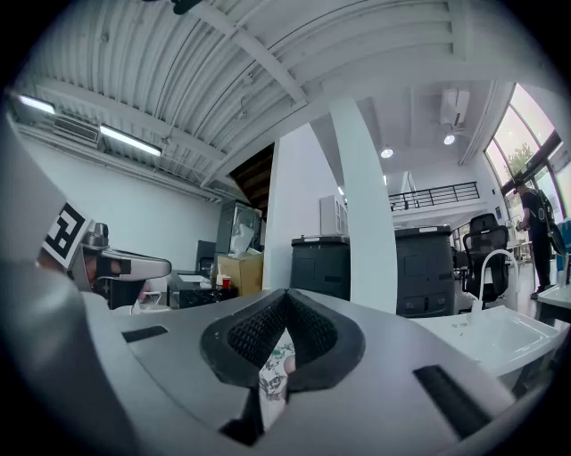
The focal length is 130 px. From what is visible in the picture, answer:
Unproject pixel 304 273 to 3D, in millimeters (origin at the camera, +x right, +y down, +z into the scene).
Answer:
(155, 414, 1095)

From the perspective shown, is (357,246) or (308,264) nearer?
(357,246)

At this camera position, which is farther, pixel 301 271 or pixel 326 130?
pixel 326 130

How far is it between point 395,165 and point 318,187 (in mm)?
4195

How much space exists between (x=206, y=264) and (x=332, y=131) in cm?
503.2

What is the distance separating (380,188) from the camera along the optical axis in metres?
0.584

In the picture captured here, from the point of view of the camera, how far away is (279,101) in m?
1.342

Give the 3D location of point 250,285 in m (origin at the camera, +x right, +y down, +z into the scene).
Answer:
(-0.340, 0.572, 1.188)

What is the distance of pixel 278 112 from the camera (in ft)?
4.864

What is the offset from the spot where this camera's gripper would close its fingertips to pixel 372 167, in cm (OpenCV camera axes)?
(47.2, -36.2, 51.9)

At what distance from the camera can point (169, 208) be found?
9.498 ft

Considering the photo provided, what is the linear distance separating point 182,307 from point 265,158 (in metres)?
2.291

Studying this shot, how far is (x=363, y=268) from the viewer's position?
22.28 inches

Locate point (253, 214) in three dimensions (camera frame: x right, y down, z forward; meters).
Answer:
(-0.573, -0.191, 2.337)

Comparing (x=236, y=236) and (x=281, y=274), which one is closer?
(x=281, y=274)

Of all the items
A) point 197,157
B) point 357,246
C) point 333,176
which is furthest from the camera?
point 333,176

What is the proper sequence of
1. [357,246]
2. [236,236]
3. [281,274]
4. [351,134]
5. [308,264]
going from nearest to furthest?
[357,246] → [351,134] → [308,264] → [281,274] → [236,236]

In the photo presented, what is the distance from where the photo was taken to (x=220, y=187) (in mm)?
3296

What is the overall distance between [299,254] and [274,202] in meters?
0.600

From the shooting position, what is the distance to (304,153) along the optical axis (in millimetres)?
2180

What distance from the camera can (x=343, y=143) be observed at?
761mm

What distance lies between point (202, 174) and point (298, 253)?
3.176m

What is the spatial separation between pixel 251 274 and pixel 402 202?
605.7cm

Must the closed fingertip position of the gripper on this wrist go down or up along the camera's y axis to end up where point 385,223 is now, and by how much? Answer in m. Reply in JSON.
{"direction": "up", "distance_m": 0.062}

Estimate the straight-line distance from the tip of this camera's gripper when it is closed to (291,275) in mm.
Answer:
1159

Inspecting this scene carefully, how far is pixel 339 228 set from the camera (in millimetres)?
2223

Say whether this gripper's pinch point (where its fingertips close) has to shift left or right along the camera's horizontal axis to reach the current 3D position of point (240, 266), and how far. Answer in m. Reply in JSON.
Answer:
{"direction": "left", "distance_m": 0.404}
